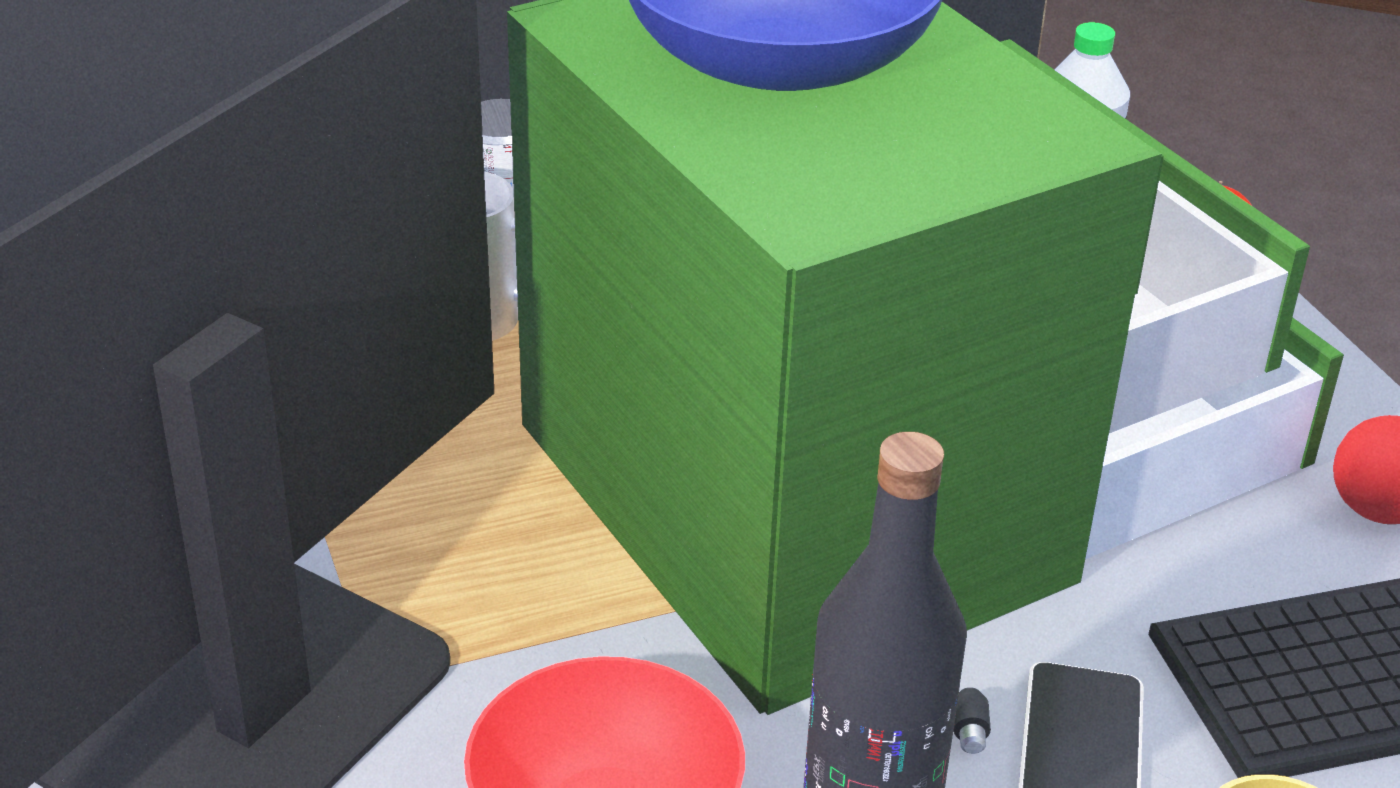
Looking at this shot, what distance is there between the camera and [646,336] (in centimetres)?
122.0

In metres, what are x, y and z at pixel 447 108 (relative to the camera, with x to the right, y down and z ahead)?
(-0.147, -0.166, 1.189)

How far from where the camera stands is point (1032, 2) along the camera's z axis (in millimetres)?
1908

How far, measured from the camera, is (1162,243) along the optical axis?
1376mm

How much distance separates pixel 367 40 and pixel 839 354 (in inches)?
12.01

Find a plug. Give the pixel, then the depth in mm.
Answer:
[972,720], 1216 mm

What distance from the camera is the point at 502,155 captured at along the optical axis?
60.62 inches

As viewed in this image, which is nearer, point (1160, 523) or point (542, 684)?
point (542, 684)

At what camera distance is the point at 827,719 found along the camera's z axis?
3.440 ft

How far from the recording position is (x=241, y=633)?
1148 millimetres

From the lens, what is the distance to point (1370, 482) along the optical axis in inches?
53.49

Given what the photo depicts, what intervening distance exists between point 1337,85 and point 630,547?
9.161ft

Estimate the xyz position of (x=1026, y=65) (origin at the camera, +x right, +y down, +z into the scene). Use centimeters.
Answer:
(19.5, -19.6, 121.9)

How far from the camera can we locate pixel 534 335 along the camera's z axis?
1.38m

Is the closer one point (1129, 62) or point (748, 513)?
point (748, 513)

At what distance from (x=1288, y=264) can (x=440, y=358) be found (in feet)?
1.76

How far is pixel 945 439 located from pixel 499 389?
0.42 metres

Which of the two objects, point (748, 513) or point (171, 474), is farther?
point (748, 513)
